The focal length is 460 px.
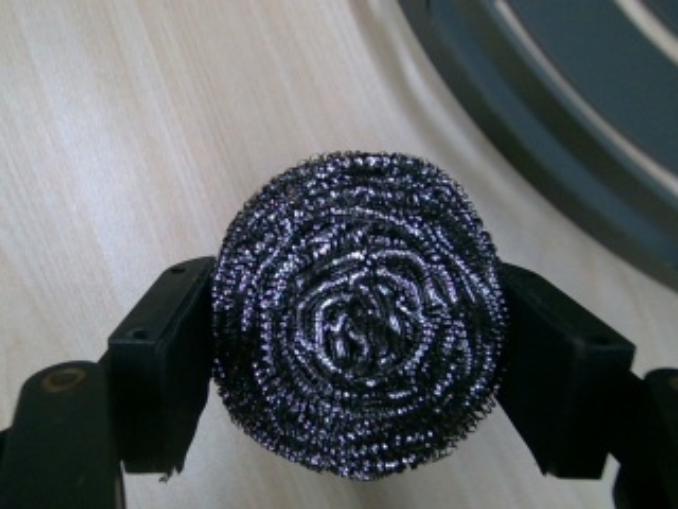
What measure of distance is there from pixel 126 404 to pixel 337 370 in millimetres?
31

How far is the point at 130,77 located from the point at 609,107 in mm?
163

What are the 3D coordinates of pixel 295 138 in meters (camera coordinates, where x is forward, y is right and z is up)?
(0.155, -0.015, 0.039)

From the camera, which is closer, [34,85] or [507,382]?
[507,382]

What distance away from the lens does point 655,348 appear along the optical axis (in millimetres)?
160

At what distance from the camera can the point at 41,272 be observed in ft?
0.47

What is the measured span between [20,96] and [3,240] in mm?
50

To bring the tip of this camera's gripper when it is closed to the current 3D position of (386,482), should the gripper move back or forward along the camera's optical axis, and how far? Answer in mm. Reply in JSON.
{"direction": "forward", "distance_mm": 37}

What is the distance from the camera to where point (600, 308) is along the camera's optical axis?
0.16 m

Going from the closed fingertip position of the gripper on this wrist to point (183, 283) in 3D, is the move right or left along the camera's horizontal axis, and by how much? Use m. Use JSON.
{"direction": "left", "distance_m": 0.028}

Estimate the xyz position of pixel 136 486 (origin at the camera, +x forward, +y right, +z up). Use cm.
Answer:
(14.1, -6.5, -7.4)

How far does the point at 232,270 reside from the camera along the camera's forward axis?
0.07 metres

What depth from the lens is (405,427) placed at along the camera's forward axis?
0.07 meters

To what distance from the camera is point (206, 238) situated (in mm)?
150

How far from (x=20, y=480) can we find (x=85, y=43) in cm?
15.4

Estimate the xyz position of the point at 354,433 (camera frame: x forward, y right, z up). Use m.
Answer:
(0.070, 0.002, -0.027)

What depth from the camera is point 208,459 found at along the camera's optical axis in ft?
0.48

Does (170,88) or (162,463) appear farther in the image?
(170,88)

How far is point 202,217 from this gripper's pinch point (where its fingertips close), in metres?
0.06

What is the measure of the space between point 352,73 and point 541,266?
9.1 centimetres

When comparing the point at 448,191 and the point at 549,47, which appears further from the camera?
the point at 549,47

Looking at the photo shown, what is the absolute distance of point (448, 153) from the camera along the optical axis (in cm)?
15.9

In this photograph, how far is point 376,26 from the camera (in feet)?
0.53

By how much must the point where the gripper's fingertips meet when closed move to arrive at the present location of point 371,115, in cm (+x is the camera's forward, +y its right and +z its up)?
(4.5, 1.2, 5.6)

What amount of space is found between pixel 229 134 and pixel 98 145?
0.04 m
